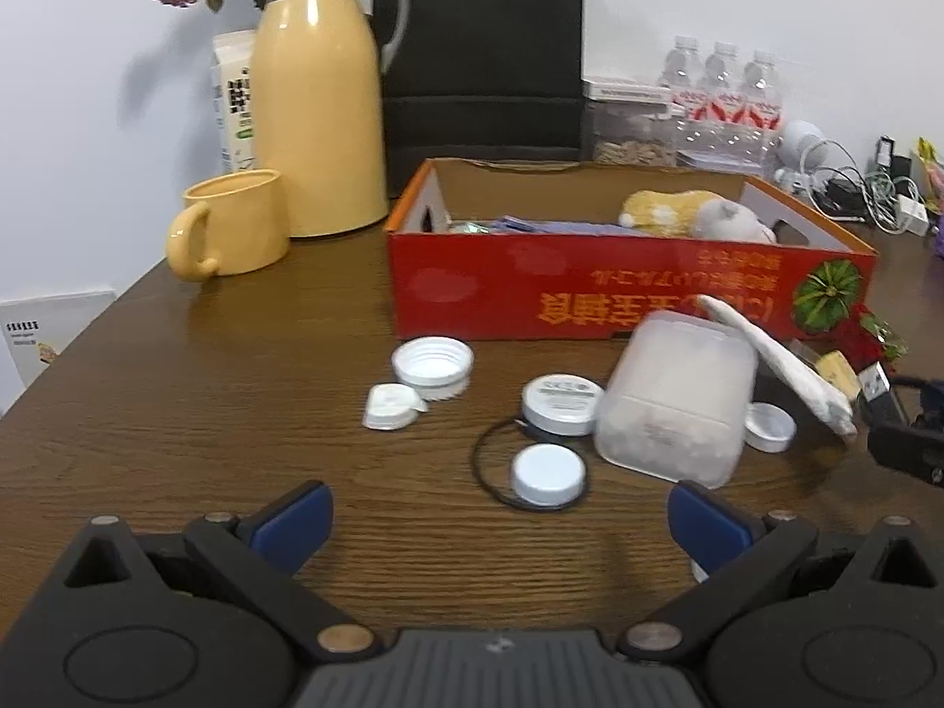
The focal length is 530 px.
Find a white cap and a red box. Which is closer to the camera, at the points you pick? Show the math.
White cap: at (549, 474), depth ≈ 21.6 cm
Red box: at (467, 286), depth ≈ 30.4 cm
Depths: 21.6 < 30.4
Answer: white cap
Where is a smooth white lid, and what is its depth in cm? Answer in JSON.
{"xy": [769, 429], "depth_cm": 23.7}
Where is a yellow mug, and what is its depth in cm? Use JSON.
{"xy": [231, 228], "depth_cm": 40.7}
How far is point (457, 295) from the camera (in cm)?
30.7
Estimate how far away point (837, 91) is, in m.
0.659
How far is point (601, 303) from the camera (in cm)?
31.2
